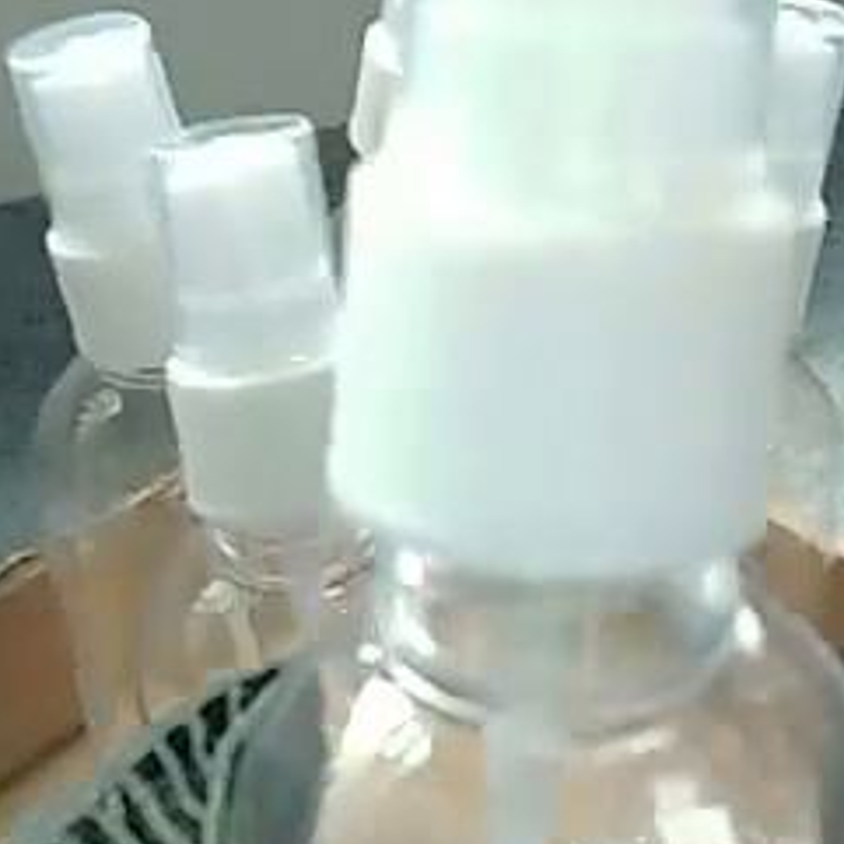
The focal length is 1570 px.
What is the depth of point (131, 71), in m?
0.188
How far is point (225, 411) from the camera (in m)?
0.168
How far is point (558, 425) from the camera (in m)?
0.083
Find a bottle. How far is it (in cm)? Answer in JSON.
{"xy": [92, 92], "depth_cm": 18.7}
